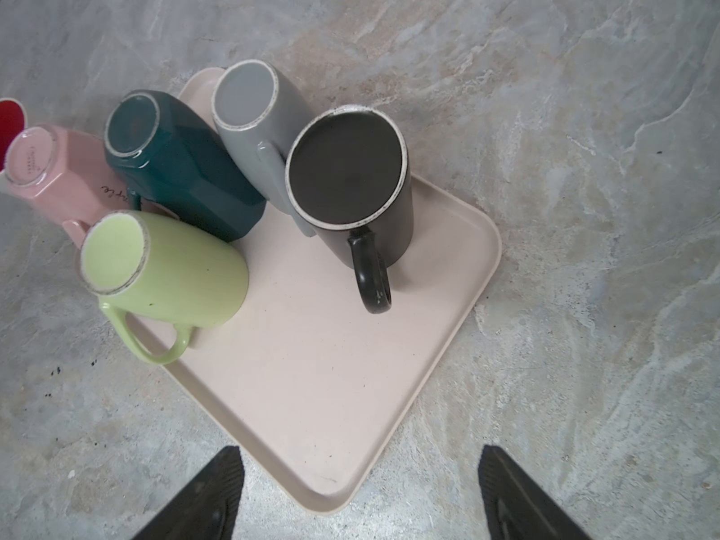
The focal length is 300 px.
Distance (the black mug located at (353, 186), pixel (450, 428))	18.9 cm
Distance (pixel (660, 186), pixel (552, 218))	8.2 cm
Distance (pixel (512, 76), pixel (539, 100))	3.4 cm
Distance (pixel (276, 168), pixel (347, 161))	6.1 cm
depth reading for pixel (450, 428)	23.6 cm
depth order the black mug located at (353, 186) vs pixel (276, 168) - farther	pixel (276, 168)
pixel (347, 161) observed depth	19.6 cm
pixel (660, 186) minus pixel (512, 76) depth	-4.8 cm
